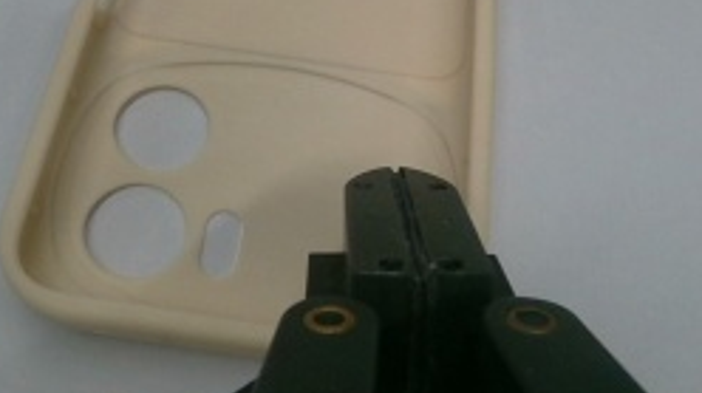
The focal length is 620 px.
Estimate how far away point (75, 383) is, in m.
0.102
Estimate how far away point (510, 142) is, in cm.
12.4
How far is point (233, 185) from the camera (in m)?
0.101
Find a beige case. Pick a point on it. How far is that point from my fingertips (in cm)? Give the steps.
Where the fingertips would meet: at (384, 227), depth ≈ 11.4 cm
Beige case: at (287, 1), depth ≈ 12.2 cm
Forward = object depth − fingertip depth = 12.2 − 11.4 = 0.8 cm
Right of the fingertips ≈ -1.9 cm
Down from the fingertips ≈ -4.4 cm
Total distance = √(forward² + right² + down²) = √(0.8² + (-1.9)² + (-4.4)²) = 4.9 cm
